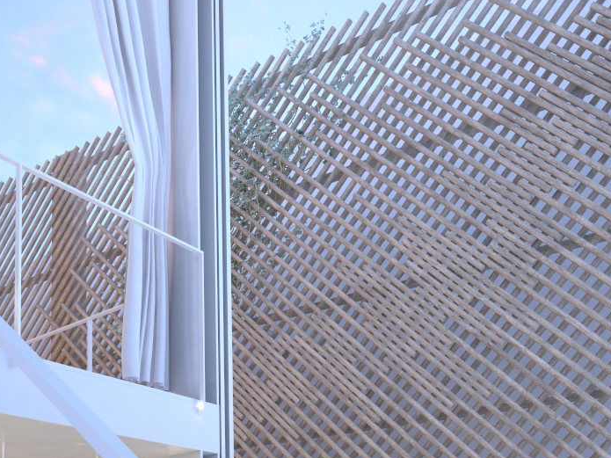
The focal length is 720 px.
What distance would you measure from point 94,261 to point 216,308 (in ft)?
11.1

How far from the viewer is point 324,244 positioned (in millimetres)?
4557

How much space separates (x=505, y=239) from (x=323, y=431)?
1.40 metres

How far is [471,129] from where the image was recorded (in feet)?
14.5

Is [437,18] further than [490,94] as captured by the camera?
Yes

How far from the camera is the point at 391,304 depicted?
164 inches

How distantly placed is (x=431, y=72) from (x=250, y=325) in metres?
1.75

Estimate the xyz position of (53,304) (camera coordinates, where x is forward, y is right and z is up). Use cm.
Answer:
(578, -194, -55)

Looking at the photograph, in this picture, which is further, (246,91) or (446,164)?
(246,91)

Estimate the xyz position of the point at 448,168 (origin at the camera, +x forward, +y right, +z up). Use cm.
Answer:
(432, 77, 29)

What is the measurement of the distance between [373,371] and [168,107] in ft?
6.14

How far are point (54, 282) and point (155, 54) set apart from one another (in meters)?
3.42

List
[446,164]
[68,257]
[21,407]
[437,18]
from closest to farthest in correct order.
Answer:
[21,407] < [446,164] < [437,18] < [68,257]

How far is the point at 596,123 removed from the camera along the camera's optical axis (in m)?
3.98

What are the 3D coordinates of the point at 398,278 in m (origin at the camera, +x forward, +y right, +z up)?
(4.29, 0.52, -0.27)

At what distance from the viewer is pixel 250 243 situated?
4940 mm

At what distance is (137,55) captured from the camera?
2789 millimetres

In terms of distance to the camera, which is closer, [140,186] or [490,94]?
[140,186]

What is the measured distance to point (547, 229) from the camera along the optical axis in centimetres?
388

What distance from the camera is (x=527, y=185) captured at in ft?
13.2

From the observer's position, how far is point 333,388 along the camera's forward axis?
4151 millimetres

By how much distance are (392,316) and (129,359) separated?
6.95 ft

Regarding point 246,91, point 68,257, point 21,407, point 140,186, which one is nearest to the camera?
point 21,407
